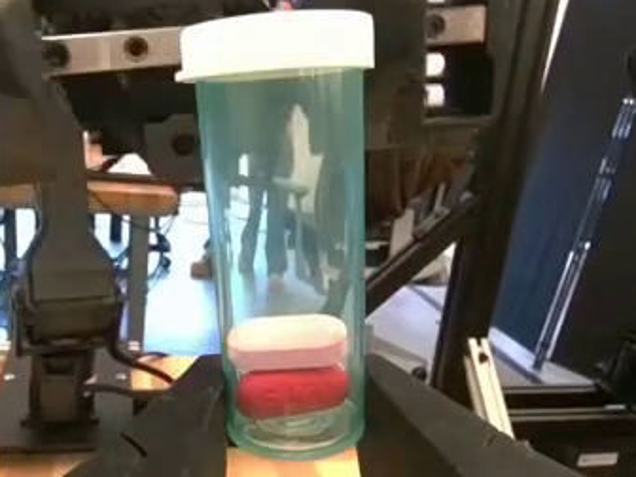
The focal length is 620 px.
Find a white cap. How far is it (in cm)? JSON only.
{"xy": [284, 42], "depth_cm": 8.2}
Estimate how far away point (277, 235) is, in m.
0.09
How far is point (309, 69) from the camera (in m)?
0.08
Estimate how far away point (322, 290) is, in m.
0.09
